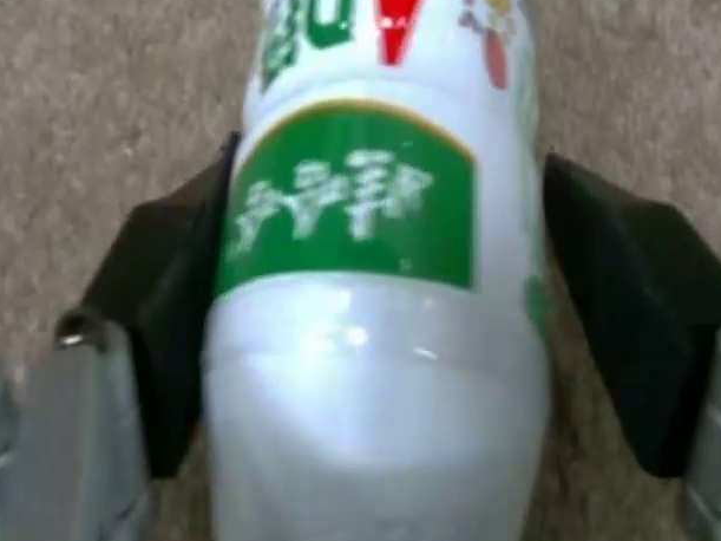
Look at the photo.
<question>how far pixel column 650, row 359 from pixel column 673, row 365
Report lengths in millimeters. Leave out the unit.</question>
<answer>5</answer>
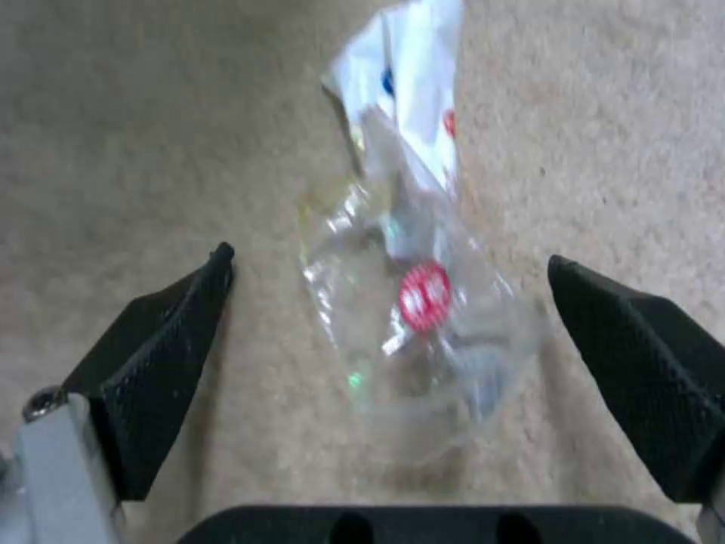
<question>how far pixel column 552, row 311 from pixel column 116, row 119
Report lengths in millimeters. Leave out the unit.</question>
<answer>180</answer>
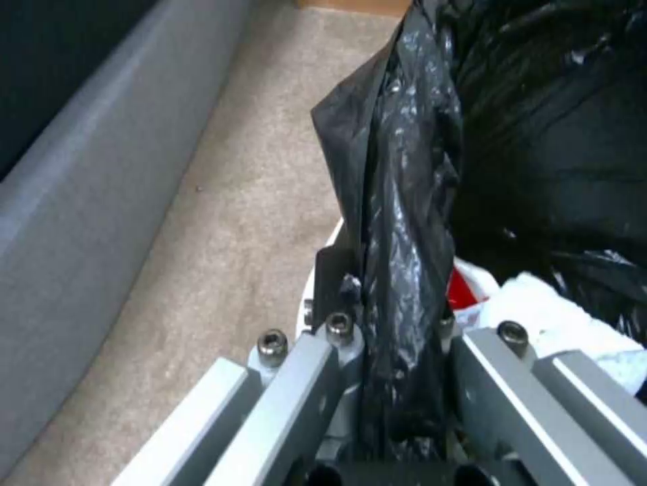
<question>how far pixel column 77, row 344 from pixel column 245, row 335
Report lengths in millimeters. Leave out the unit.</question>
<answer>212</answer>
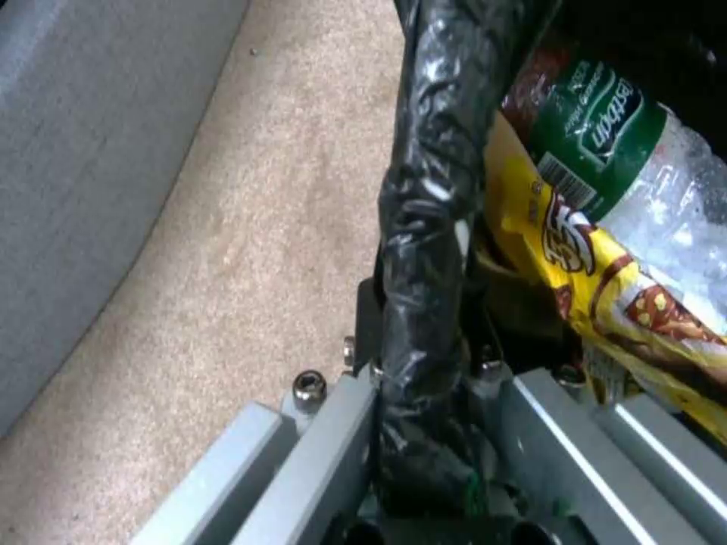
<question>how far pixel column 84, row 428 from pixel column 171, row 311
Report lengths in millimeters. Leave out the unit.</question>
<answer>119</answer>
